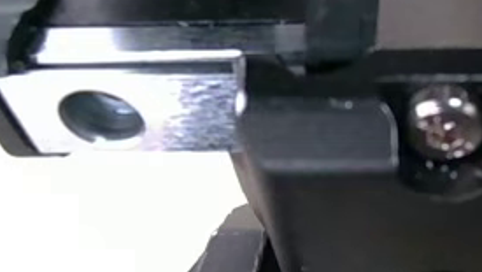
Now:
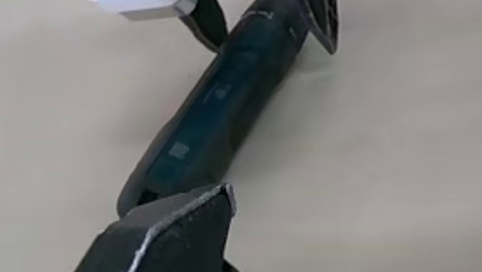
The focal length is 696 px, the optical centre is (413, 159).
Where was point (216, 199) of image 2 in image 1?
on the gripper
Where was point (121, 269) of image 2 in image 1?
on the gripper
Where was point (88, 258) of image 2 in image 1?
on the gripper
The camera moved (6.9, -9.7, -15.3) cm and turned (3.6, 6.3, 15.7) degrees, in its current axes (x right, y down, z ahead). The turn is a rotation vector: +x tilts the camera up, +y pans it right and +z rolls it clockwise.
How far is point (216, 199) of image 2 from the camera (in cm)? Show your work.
Same point in image 1: it moves with the camera, so can't triangulate
Depth ≈ 9.1 cm
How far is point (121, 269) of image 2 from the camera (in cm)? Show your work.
Same point in image 1: it moves with the camera, so can't triangulate
Depth ≈ 6.8 cm
